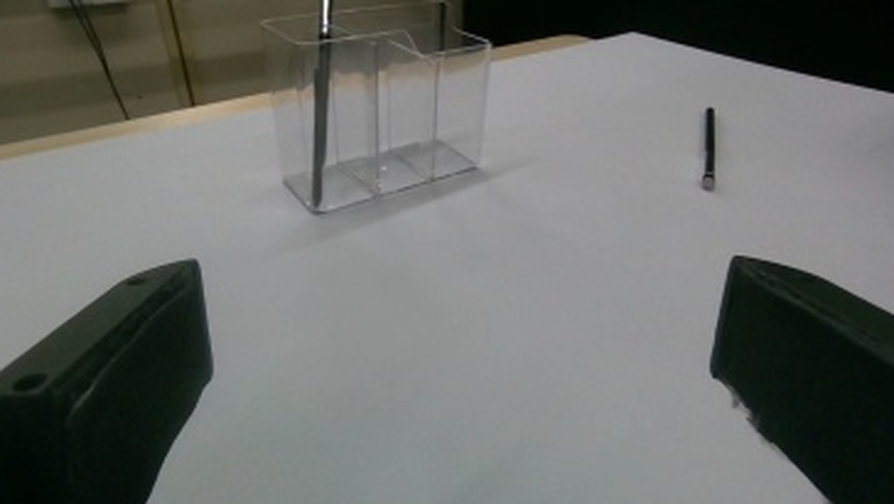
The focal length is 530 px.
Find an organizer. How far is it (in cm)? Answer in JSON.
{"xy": [394, 77], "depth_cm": 29.9}
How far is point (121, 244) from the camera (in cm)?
29.5
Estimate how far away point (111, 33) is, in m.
1.286
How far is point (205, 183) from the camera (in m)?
0.354
